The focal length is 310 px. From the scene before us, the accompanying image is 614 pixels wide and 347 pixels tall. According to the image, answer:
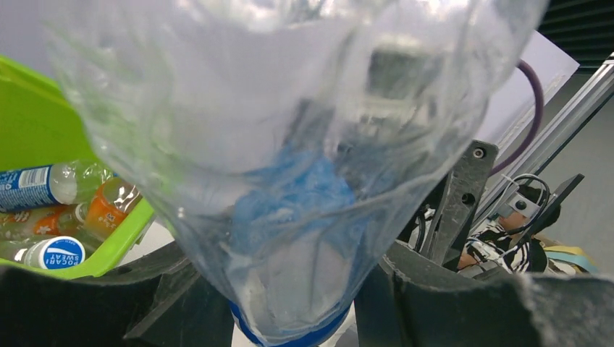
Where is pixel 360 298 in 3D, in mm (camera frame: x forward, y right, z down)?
(102, 18, 40)

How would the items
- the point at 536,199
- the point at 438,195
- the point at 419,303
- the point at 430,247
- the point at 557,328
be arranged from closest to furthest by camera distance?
the point at 557,328
the point at 419,303
the point at 430,247
the point at 438,195
the point at 536,199

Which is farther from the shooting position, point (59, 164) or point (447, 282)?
point (59, 164)

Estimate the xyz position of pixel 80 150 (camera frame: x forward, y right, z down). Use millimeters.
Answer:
(440, -320, -39)

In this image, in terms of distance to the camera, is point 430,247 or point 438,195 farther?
point 438,195

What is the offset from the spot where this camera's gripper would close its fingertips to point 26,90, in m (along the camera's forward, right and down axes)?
(0.252, -0.356, -0.131)

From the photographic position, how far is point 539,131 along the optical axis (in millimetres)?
781

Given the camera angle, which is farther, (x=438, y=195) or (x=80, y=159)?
(x=80, y=159)

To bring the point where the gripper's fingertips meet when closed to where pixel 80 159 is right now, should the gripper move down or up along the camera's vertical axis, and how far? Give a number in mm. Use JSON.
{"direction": "up", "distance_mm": 43}

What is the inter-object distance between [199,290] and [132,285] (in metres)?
0.034

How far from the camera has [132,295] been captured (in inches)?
2.16

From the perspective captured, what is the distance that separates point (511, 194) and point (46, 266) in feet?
2.747

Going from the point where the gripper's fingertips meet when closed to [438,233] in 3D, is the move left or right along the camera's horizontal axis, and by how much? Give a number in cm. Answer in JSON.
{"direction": "right", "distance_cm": 8.7}

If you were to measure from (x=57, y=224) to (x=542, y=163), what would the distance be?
0.957 m

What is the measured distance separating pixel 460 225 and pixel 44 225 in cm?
50.7

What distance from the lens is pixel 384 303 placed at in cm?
7.2

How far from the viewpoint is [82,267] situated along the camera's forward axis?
22.5 cm

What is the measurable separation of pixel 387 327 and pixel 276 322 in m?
0.031

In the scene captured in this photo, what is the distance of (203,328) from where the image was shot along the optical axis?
9.1 centimetres

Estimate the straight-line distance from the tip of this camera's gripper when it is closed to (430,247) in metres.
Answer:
0.095

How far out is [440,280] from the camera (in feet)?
0.210

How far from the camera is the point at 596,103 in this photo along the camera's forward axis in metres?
0.674

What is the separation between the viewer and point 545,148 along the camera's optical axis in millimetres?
718

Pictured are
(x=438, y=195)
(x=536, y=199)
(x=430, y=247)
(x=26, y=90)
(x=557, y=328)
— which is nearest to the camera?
(x=557, y=328)

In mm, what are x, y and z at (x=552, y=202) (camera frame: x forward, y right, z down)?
(631, 503, 50)

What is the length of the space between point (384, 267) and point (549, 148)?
84.4 cm

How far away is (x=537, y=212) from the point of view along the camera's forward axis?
2.208 feet
